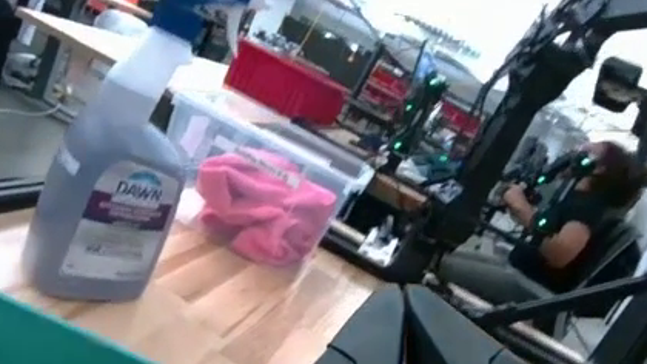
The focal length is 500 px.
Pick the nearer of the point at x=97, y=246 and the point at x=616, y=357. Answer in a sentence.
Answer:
Between the point at x=97, y=246 and the point at x=616, y=357, the one that comes first in depth is the point at x=97, y=246.
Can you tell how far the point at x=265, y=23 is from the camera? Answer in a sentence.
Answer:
In camera coordinates, the point at x=265, y=23 has a depth of 566.4 cm.
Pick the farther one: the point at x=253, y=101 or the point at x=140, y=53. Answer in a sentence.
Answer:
Given the point at x=253, y=101 and the point at x=140, y=53, the farther one from the lens is the point at x=253, y=101.
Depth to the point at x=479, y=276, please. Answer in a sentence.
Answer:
The distance between the lens and the point at x=479, y=276 is 223.7 cm.
